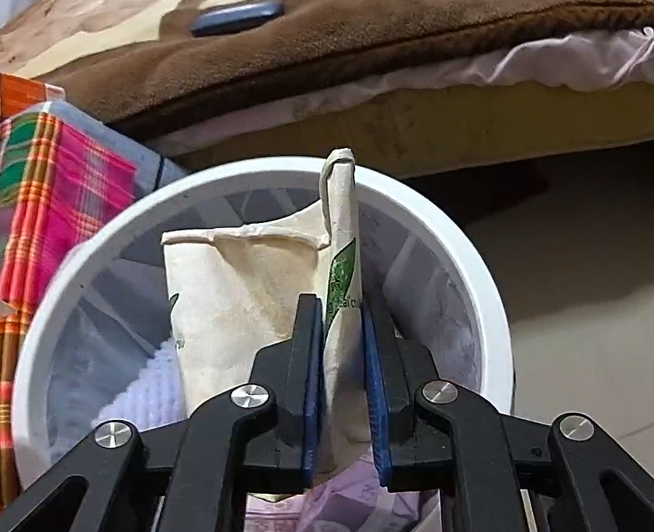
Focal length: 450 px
1. Quick one: depth of pixel 338,268? A rough figure will do.
Depth: 109 mm.
2. What's the depth of pixel 175,300 in this frame? A rough figure will do.
Roughly 133 mm.
3. Pixel 175,300 from pixel 593,143, distance? A rough figure will do.
That's roughly 615 mm.
